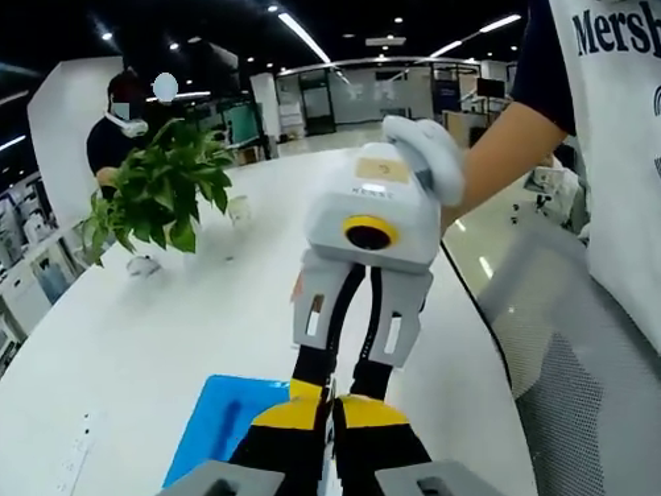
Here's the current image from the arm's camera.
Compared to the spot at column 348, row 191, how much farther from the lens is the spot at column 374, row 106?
577.5 centimetres
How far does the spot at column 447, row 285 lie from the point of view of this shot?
43.2 centimetres
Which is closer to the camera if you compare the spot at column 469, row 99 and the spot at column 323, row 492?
the spot at column 323, row 492
